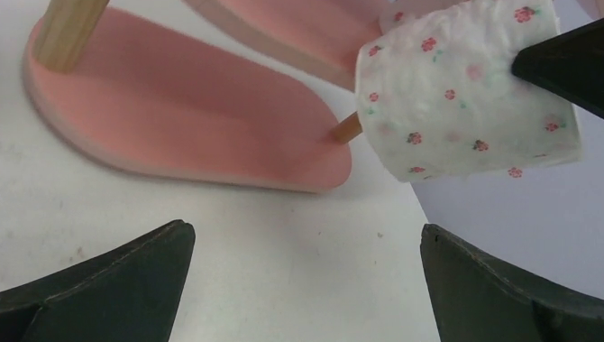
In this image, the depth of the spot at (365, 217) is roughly 57.4 cm.
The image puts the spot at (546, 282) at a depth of 8.3 cm.
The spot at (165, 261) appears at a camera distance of 12.5 cm.
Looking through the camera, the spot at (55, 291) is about 8.1 cm away.
